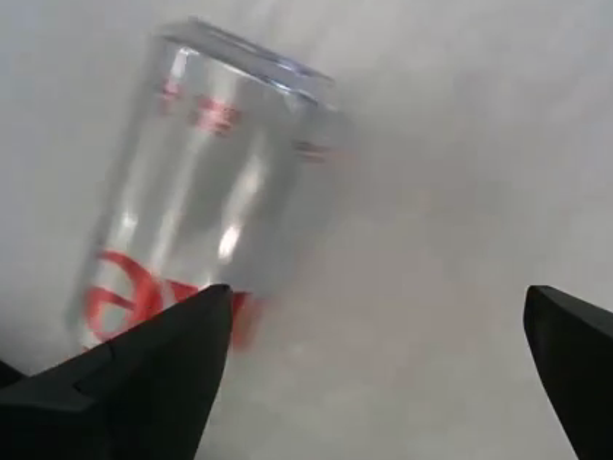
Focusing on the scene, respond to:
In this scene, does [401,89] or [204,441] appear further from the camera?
[204,441]

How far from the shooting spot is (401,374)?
21.2 cm

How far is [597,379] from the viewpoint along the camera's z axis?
0.08 meters

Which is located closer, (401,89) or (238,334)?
(401,89)

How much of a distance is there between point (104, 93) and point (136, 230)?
0.06 metres

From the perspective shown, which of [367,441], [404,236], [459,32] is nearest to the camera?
[459,32]

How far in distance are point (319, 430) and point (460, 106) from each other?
0.16 m

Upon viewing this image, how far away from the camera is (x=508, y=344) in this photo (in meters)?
0.20

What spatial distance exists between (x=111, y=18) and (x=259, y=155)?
7.9cm

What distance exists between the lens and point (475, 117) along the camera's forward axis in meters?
0.18

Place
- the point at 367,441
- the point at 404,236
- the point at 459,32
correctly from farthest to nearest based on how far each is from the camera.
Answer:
the point at 367,441
the point at 404,236
the point at 459,32

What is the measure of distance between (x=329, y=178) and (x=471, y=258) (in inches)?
2.67

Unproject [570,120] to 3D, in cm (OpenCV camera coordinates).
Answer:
(10.2, -4.2, 17.8)

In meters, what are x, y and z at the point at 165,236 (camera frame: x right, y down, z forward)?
(-0.060, 0.003, 0.204)

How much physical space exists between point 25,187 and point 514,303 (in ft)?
0.71

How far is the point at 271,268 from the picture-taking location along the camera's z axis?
0.21 m

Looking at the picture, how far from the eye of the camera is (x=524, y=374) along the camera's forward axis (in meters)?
0.21

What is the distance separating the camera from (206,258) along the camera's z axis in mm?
206

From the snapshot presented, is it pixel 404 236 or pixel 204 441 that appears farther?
pixel 204 441

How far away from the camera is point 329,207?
0.644 ft

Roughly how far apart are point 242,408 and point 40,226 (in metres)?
0.12

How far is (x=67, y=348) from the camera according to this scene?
0.744 ft

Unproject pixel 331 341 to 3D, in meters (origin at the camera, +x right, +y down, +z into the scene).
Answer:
(0.011, 0.050, 0.211)
